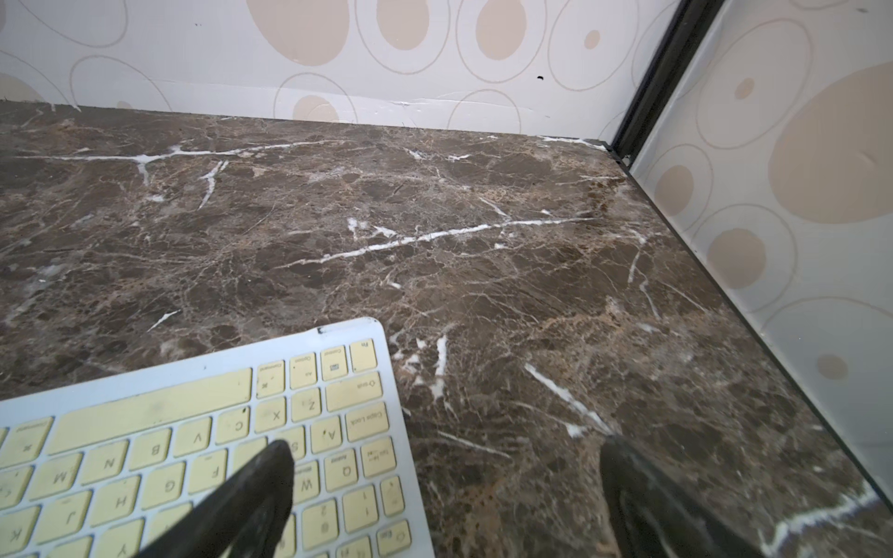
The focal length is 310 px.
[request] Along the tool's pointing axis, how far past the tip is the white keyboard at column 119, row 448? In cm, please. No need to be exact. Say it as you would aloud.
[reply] three centimetres
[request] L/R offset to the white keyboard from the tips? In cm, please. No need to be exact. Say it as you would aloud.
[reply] fifteen centimetres left
